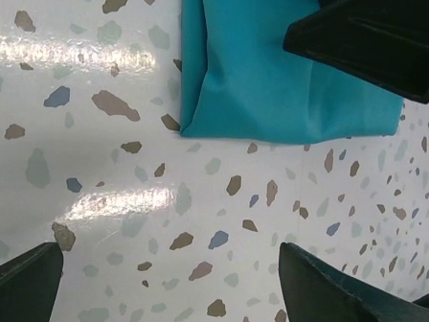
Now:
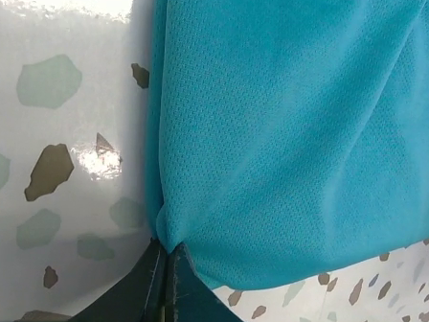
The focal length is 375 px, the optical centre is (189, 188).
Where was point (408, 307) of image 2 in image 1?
[380, 195]
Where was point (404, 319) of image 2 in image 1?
[379, 207]
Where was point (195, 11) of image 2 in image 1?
out of view
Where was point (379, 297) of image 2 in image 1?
[351, 174]
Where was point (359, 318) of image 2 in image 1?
[337, 189]
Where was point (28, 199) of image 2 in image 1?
[104, 12]
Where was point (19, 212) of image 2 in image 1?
[99, 19]
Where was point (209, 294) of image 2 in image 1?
on the gripper
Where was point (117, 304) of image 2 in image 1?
on the gripper
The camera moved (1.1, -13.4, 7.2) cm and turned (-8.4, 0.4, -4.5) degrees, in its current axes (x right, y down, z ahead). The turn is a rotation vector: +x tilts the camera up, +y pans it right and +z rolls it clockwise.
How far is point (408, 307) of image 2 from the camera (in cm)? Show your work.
In image 1: (380, 195)
Lens distortion: small
With the camera's turn undone = (380, 195) rotated by (8.4, -0.4, 4.5) degrees = (379, 155)
Disparity in y = 155 - 307 = -152 px
Pixels from centre = 155 - 188 = -33 px
Depth = (focal length * move down - pixels from centre * move ahead) / disparity = (375 * (-13.4) - (-33) * 7.2) / (-152) = (-5025 - (-237.6)) / (-152) = -4787.4 / (-152) = 31.5 cm
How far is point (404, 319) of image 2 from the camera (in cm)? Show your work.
In image 1: (379, 207)
Lens distortion: small
With the camera's turn undone = (379, 207) rotated by (8.4, -0.4, 4.5) degrees = (376, 167)
Disparity in y = 167 - 319 = -152 px
Pixels from centre = 167 - 188 = -21 px
Depth = (focal length * move down - pixels from centre * move ahead) / disparity = (375 * (-13.4) - (-21) * 7.2) / (-152) = (-5025 - (-151.2)) / (-152) = -4873.8 / (-152) = 32.1 cm
